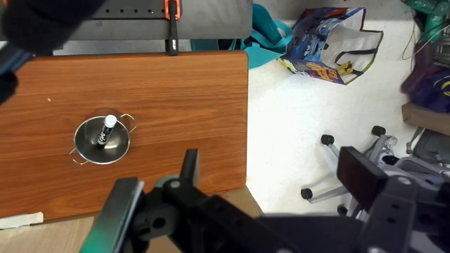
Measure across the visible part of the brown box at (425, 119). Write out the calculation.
True size: about 11.9 cm
Edge pixels: (423, 128), (429, 109)
Size in pixels = sqrt((429 - 423)^2 + (128 - 109)^2) = 20 px
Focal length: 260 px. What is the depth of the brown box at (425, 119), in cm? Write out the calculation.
Depth = focal length * true size / size in pixels = 260 * 11.9 / 20 = 154.7 cm
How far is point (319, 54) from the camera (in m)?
1.00
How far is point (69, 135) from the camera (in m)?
0.51
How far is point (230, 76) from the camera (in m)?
0.56
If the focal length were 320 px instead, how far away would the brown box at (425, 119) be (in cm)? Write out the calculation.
Depth = focal length * true size / size in pixels = 320 * 11.9 / 20 = 190.4 cm
